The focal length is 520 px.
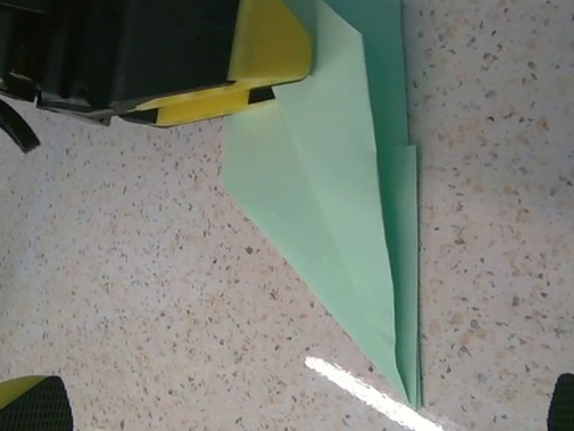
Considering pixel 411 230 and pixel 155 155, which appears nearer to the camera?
pixel 411 230

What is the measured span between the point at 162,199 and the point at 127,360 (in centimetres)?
9.3

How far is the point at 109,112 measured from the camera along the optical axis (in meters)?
0.174

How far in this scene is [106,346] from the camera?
0.307 m

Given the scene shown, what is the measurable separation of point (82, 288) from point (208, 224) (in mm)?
120

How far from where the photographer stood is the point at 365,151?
0.637ft

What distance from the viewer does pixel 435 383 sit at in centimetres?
17.9

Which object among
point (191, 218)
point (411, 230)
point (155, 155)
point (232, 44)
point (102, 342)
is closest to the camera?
point (232, 44)

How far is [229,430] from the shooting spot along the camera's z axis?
0.789 ft

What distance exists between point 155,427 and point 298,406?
10.0 centimetres

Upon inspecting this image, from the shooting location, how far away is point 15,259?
0.387m

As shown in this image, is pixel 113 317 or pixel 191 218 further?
pixel 113 317

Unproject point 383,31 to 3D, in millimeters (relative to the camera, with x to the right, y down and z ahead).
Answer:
(37, -71, 198)

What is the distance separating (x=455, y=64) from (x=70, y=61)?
5.02 inches

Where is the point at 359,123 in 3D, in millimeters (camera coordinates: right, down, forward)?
(27, -34, 193)

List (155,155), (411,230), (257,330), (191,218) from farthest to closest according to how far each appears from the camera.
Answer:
(155,155), (191,218), (257,330), (411,230)

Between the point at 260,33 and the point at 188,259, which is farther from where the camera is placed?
the point at 188,259

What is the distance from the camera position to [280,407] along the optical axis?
0.729 feet

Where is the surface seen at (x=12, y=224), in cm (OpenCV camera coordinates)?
(-20.6, 0.7, 39.3)

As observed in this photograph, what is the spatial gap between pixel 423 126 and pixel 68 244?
251 millimetres

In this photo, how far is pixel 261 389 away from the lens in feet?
0.752

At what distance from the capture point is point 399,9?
0.194 metres

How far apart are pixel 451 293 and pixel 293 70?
9.5 centimetres
